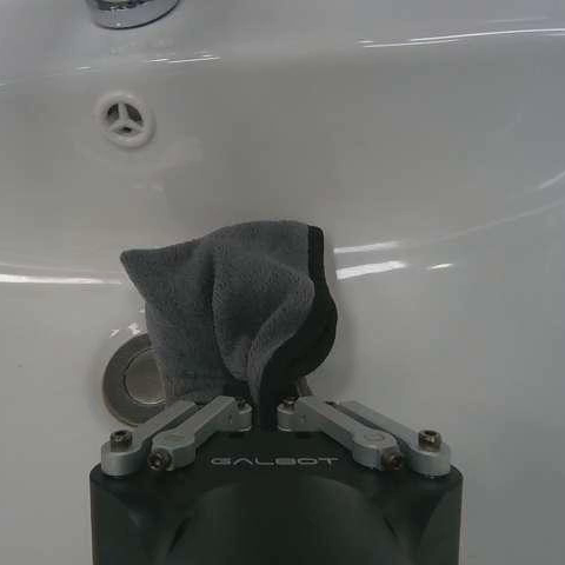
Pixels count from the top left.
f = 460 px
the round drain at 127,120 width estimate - 1 inch
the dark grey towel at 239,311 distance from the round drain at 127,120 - 4 inches
